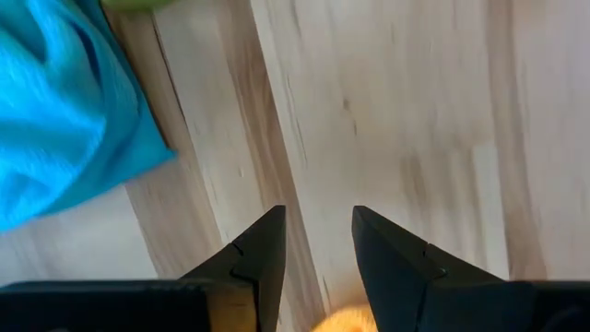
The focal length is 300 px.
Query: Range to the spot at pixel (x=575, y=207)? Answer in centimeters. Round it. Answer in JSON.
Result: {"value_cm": 13}
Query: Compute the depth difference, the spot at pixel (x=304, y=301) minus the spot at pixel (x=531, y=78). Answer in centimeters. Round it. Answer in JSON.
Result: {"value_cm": 4}
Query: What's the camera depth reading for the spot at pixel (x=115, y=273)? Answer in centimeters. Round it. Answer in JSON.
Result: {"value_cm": 17}
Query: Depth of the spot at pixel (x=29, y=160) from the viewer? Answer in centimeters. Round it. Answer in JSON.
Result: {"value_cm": 13}
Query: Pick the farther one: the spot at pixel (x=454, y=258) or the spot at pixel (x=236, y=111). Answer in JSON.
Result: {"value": "spot at pixel (x=236, y=111)"}
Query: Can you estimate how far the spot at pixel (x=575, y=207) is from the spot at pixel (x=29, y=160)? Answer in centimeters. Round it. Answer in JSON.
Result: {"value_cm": 24}
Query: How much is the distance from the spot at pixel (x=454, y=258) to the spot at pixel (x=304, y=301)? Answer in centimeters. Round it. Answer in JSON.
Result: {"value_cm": 11}
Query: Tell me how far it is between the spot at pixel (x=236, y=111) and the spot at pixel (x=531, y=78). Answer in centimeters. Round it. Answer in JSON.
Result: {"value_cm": 12}
